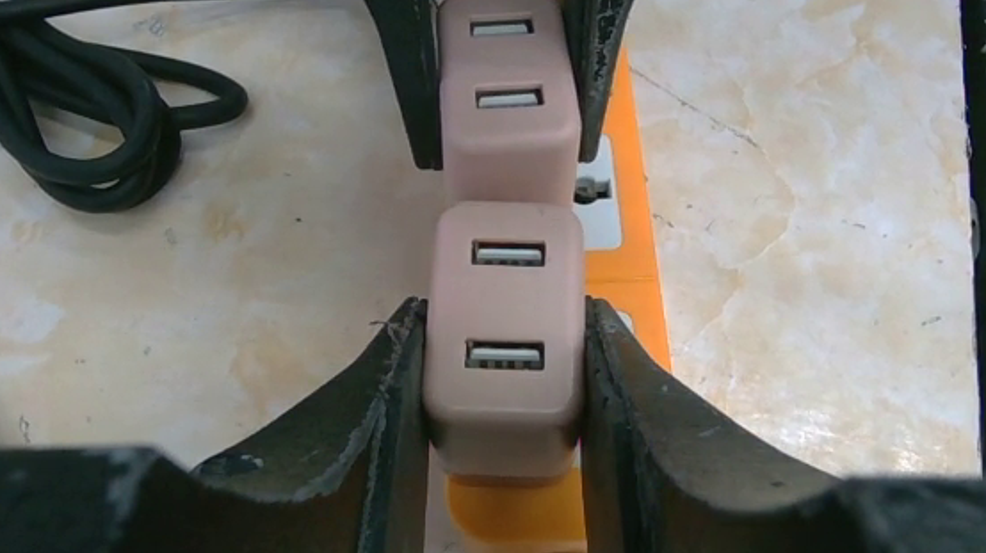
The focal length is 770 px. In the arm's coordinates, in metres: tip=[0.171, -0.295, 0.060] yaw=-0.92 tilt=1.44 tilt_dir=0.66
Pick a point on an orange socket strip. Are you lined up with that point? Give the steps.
Orange socket strip: pixel (517, 521)
Spot straight below the gripper: (505, 318)
Error right in the picture: about 0.001 m
Error up in the picture: about -0.035 m
Picture right, in the arm's axes = (cos(yaw), sin(yaw)) = (cos(-0.92), sin(-0.92)) = (0.606, -0.796)
Picture up, in the arm's axes = (-sin(yaw), cos(yaw)) = (0.796, 0.606)
Move = error right * picture right + error up * picture up = 0.001 * (0.606, -0.796) + (-0.035) * (0.796, 0.606) = (-0.027, -0.022) m
Target = tip + move = (0.171, -0.295) + (-0.027, -0.022) = (0.144, -0.317) m
Distance to move = sqrt((-0.027)^2 + (-0.022)^2) = 0.035 m
Lined up (within 0.02 m)? 0.035 >= 0.02, so no
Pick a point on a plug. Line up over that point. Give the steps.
Plug: pixel (506, 315)
Spot straight below the gripper: (505, 318)
Error right in the picture: about 0.002 m
Error up in the picture: about -0.011 m
Picture right, in the arm's axes = (cos(yaw), sin(yaw)) = (cos(-0.92), sin(-0.92)) = (0.606, -0.796)
Picture up, in the arm's axes = (-sin(yaw), cos(yaw)) = (0.796, 0.606)
Move = error right * picture right + error up * picture up = 0.002 * (0.606, -0.796) + (-0.011) * (0.796, 0.606) = (-0.008, -0.008) m
Target = tip + move = (0.171, -0.295) + (-0.008, -0.008) = (0.163, -0.303) m
Distance to move = sqrt((-0.008)^2 + (-0.008)^2) = 0.011 m
Lined up to begin with (within 0.02 m)? 0.011 < 0.02, so yes
